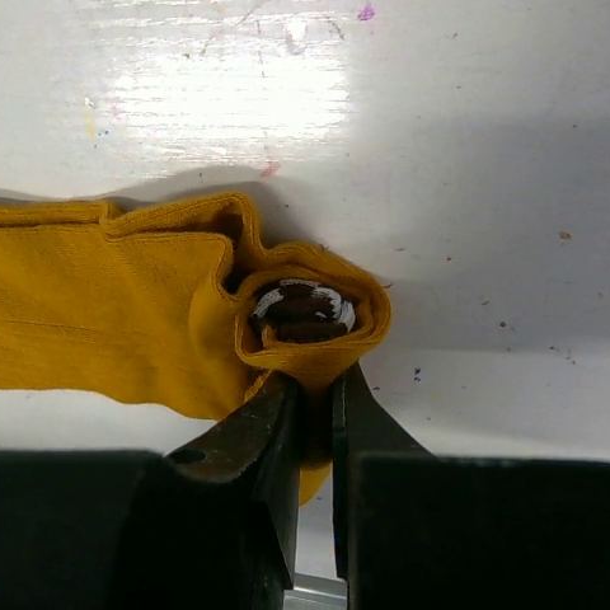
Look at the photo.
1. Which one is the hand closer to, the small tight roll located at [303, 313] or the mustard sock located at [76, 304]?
The nearer one: the small tight roll.
